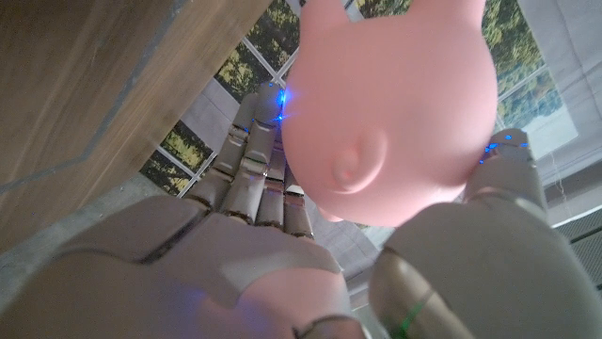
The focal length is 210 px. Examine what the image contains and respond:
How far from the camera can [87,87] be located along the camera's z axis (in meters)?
0.214

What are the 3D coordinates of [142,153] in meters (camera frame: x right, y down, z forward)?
(-0.376, -0.051, 0.488)

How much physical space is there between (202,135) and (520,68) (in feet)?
2.480

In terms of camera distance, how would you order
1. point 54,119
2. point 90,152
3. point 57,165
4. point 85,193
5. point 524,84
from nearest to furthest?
point 54,119, point 57,165, point 90,152, point 85,193, point 524,84

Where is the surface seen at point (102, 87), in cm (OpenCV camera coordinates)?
(-22.0, -9.0, 22.9)

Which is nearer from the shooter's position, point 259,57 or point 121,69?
point 121,69

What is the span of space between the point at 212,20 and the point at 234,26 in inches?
3.44

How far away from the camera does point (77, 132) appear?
252 millimetres

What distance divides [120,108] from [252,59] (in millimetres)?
286

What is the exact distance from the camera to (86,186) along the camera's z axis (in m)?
0.378

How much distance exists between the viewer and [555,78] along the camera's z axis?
452 millimetres

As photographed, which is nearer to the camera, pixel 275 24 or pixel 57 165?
pixel 57 165

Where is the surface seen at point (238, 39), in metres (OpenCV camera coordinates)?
(-0.138, -0.266, 0.441)

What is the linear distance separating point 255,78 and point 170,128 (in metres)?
0.238

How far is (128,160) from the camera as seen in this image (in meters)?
0.451

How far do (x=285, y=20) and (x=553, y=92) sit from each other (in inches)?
23.79

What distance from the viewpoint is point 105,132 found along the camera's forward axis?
0.301m

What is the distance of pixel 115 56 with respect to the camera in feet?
0.701

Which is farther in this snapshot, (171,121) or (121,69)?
(171,121)

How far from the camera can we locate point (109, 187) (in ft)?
1.577

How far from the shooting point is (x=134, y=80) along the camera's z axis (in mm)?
265

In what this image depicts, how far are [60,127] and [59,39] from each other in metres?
0.110

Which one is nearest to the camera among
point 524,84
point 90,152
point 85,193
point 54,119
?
point 54,119
